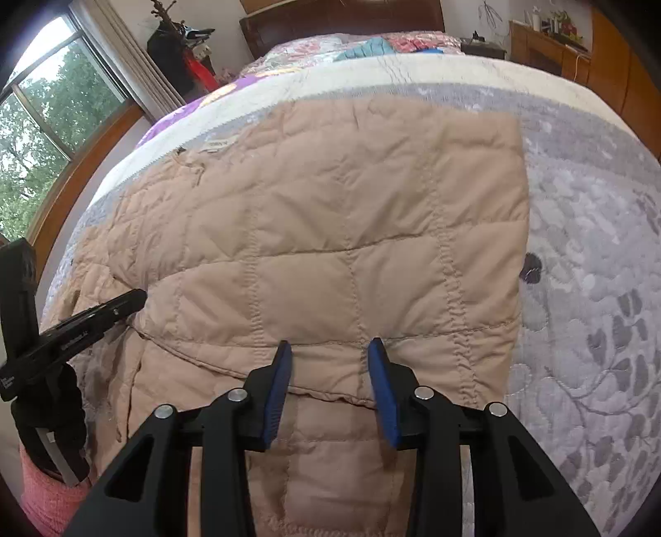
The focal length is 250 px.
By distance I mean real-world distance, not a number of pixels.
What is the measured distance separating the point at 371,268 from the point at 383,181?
54mm

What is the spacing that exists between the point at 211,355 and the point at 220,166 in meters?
0.203

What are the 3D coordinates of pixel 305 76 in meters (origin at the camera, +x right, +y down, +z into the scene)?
(-0.044, -0.355, 0.332)

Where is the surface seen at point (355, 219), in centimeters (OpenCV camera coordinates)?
(1.3, -3.3, 13.3)

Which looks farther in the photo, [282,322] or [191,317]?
[191,317]

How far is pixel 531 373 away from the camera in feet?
0.331

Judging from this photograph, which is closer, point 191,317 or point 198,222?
point 191,317

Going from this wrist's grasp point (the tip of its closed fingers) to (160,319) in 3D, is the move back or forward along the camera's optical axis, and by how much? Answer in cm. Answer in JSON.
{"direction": "forward", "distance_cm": 3.1}

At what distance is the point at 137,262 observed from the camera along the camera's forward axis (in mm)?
202

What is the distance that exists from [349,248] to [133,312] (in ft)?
0.671

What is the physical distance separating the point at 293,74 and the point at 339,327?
480 millimetres

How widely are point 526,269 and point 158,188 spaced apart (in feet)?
1.297

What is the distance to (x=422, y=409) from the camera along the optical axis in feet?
0.229

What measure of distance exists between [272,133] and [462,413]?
0.283 m

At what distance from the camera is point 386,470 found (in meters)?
0.093

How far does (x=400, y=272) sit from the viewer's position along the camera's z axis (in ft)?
0.377

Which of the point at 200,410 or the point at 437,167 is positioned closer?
the point at 200,410

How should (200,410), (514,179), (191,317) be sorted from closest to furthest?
(200,410)
(514,179)
(191,317)

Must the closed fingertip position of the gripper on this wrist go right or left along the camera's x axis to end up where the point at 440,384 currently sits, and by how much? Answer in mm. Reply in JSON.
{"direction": "right", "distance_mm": 45}

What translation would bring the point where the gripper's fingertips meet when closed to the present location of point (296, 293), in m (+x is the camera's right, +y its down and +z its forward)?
(-0.019, -0.030, 0.000)

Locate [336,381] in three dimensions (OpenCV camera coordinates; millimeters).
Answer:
(3, 48, 114)

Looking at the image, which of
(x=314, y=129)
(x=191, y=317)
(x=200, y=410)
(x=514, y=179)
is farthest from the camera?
(x=314, y=129)

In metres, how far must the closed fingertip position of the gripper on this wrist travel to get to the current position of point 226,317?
0.065

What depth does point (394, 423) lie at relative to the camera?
69mm

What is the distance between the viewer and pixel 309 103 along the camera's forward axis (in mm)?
245

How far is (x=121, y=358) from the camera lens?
16.4 cm

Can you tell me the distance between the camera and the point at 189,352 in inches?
5.57
